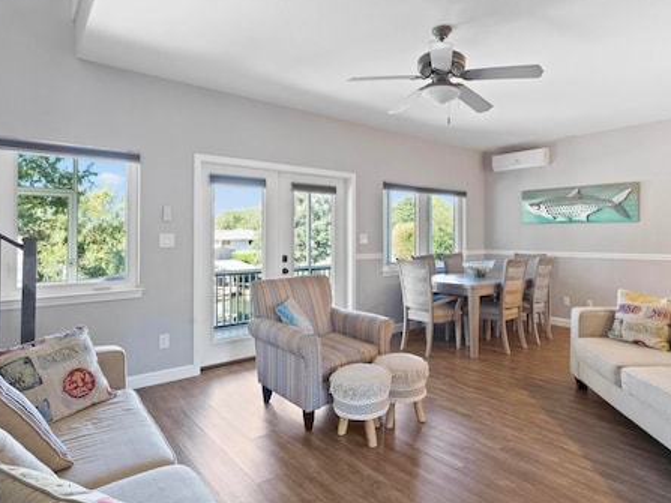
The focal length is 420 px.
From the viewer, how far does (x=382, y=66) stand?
323cm

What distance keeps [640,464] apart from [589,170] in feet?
13.8

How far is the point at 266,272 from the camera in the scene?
4.31m

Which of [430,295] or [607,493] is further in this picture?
[430,295]

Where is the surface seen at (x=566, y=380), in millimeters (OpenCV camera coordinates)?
(1966, 1085, 3507)

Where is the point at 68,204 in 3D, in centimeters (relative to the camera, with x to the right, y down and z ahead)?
(-203, -37, 333)

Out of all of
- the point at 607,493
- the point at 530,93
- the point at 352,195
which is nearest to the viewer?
the point at 607,493

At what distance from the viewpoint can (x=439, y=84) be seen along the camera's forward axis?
106 inches

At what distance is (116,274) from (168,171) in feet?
3.07

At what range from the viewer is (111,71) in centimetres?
335

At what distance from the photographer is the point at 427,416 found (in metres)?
2.92

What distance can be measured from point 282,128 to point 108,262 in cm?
201

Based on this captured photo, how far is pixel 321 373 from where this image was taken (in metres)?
2.70

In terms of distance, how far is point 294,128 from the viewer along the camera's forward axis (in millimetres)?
4373

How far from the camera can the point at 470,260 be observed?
20.8 ft

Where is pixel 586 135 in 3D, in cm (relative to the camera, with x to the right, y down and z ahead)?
(338, -156, 535)

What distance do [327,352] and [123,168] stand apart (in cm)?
226

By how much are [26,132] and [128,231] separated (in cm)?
97

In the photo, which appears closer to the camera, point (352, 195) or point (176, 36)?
point (176, 36)

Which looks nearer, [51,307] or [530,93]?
[51,307]

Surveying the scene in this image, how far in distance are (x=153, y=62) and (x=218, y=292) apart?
205 centimetres

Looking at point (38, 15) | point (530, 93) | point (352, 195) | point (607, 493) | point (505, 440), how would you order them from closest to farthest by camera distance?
point (607, 493) → point (505, 440) → point (38, 15) → point (530, 93) → point (352, 195)

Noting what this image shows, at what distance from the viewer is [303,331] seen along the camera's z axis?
110 inches
